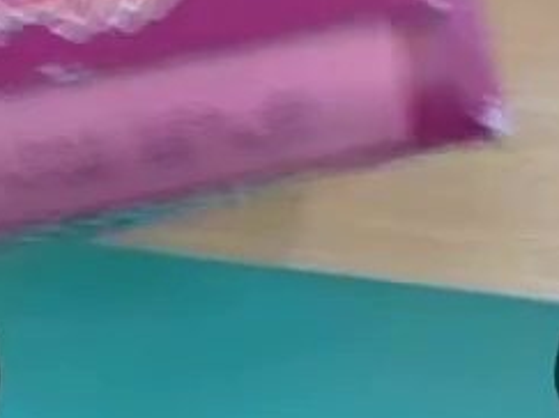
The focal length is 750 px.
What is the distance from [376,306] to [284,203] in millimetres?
63

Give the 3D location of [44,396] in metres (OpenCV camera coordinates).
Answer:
(-0.072, 0.058, 0.222)

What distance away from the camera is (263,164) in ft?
0.209

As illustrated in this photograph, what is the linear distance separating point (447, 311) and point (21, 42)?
7.89 inches

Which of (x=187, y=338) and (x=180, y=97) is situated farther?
(x=187, y=338)

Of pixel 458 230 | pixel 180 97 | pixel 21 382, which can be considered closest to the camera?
pixel 180 97

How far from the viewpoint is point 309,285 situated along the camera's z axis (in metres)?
0.235

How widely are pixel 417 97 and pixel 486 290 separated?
0.142 meters

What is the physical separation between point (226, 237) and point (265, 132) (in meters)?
0.127

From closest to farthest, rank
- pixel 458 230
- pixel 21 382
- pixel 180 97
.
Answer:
1. pixel 180 97
2. pixel 458 230
3. pixel 21 382

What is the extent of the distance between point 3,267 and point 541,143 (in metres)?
0.157

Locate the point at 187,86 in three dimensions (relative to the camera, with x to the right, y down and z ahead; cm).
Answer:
(-0.8, -1.0, 6.2)

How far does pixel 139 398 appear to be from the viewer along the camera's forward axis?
0.742ft

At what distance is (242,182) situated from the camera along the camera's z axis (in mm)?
64

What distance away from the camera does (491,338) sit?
24.2 cm

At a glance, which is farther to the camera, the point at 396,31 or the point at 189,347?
the point at 189,347

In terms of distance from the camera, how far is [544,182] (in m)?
0.199

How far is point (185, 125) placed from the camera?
6.2 centimetres

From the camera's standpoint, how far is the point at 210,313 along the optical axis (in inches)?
9.05

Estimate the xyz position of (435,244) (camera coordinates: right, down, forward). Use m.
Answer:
(0.040, 0.009, 0.196)

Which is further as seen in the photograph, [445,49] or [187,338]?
[187,338]

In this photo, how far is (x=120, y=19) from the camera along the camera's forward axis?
6.1cm
